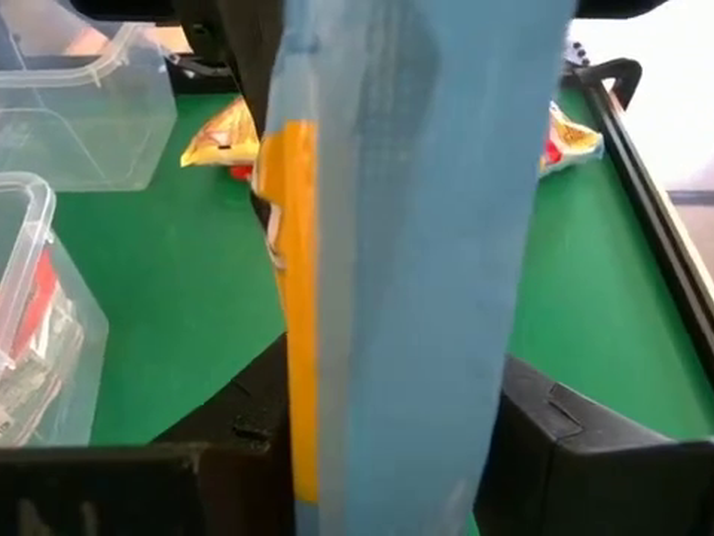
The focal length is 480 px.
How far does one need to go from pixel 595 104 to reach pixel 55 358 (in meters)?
0.614

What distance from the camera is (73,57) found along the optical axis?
571 millimetres

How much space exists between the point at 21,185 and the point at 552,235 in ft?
1.414

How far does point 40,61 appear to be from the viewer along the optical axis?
22.94 inches

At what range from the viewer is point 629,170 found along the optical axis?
0.500 meters

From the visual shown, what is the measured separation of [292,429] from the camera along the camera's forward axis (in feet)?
0.218

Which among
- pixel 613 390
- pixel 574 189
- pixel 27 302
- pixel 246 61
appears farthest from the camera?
pixel 574 189

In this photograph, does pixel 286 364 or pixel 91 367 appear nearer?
pixel 286 364

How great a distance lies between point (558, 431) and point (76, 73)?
451 millimetres

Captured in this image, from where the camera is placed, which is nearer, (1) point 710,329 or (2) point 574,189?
(1) point 710,329

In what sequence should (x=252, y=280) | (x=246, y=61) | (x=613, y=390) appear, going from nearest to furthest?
(x=246, y=61), (x=613, y=390), (x=252, y=280)

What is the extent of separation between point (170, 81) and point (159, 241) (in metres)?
0.262

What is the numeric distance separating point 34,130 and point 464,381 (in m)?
0.519

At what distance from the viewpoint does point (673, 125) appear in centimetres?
200.3

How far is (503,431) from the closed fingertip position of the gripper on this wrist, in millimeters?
39

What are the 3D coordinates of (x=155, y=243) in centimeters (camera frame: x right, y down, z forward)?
(-19.9, -2.4, 47.1)

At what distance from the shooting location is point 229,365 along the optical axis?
1.260ft

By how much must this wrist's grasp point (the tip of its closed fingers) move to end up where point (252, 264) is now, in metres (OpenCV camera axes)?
(-0.106, -0.022, 0.342)

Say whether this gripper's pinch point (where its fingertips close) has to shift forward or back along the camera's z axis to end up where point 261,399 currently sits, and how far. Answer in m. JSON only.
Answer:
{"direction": "back", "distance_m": 0.040}

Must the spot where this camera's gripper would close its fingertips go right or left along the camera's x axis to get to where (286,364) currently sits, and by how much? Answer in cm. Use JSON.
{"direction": "left", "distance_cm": 1.9}

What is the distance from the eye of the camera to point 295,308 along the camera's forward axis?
0.201 feet

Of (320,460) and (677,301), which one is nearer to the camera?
(320,460)

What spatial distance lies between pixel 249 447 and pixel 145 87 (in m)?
0.532

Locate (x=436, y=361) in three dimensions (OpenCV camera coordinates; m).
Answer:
(0.010, 0.012, 0.061)

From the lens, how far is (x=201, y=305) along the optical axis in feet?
1.386

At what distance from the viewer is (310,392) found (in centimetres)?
6.2

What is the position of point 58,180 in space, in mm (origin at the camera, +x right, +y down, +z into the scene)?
(-323, -94, 512)
